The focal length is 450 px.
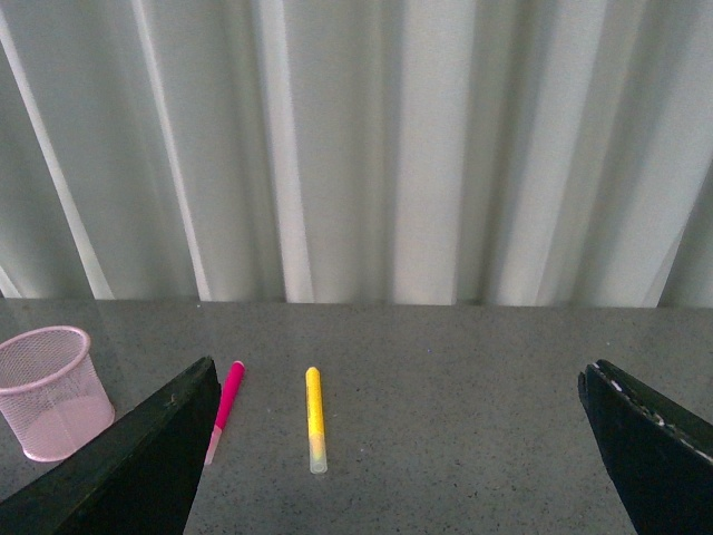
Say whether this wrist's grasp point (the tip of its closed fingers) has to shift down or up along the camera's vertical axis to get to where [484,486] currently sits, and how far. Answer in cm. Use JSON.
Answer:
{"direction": "down", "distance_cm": 16.6}

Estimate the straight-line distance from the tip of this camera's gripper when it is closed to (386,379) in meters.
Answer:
0.42

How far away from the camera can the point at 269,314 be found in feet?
2.08

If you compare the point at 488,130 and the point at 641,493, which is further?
the point at 488,130

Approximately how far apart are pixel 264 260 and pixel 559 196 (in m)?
0.43

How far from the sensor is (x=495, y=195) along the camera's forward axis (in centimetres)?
61.7

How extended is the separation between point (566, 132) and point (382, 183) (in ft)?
0.76

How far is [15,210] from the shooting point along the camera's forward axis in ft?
2.04

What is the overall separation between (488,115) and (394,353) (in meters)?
0.32

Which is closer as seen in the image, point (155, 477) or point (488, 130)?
point (155, 477)

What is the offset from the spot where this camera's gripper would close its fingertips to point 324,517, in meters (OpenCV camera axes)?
(-0.034, 0.180, 0.265)

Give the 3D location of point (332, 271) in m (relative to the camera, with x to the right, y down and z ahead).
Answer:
(-0.035, -0.002, 0.643)

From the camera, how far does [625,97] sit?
1.732 ft

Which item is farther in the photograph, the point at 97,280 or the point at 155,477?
the point at 97,280

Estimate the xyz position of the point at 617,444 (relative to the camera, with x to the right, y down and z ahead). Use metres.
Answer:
(0.051, 0.034, 0.086)

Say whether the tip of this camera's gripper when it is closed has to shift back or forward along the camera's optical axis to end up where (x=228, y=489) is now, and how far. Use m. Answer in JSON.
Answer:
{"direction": "forward", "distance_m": 0.288}

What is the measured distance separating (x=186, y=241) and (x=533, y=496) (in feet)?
1.80

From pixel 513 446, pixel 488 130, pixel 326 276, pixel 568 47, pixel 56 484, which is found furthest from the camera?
pixel 326 276

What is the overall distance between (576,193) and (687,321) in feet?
0.81

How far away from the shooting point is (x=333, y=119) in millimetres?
540

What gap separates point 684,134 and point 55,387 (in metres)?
0.71

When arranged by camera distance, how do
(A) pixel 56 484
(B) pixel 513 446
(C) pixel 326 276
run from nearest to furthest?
(A) pixel 56 484
(B) pixel 513 446
(C) pixel 326 276

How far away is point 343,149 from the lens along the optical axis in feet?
1.85

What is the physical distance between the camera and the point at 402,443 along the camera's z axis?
0.43 meters

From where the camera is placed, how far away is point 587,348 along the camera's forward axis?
56.0cm

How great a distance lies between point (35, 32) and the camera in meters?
0.49

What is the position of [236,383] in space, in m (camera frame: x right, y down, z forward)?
(-0.135, 0.125, 0.498)
